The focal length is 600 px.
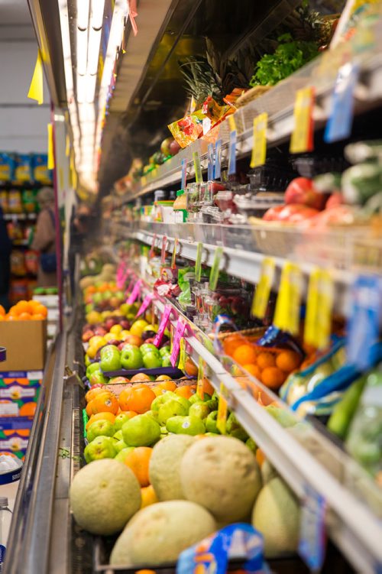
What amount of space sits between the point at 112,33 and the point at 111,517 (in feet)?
7.62

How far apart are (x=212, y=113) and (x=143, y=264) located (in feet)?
6.52

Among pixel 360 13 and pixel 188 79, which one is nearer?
pixel 360 13

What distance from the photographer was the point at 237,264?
1.58 m

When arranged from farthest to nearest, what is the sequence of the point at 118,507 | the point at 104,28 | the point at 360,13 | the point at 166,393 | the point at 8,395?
the point at 8,395 → the point at 104,28 → the point at 166,393 → the point at 118,507 → the point at 360,13

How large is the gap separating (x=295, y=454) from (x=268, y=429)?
6.2 inches

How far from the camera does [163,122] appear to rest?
536 cm

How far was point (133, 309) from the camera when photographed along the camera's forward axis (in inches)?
190

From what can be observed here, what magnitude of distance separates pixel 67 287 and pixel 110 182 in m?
3.86

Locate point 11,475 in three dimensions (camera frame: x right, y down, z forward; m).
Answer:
(-0.87, 0.91, 2.89)

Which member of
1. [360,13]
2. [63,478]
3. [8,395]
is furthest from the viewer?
[8,395]

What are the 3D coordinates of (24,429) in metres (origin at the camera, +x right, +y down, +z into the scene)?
(-1.16, 0.99, 4.18)

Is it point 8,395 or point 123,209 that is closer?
point 8,395

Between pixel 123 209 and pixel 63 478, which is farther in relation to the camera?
pixel 123 209

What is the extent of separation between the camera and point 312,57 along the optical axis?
2.13m

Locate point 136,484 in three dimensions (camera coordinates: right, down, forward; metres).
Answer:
(-0.16, 0.56, 1.70)

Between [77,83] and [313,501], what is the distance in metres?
3.77

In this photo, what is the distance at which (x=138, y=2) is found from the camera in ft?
7.88

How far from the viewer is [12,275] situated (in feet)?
35.8

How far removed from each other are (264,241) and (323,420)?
0.42 m

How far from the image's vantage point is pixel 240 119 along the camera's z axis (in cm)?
172

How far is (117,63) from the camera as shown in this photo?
11.1ft

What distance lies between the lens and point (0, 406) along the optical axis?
4.17 m
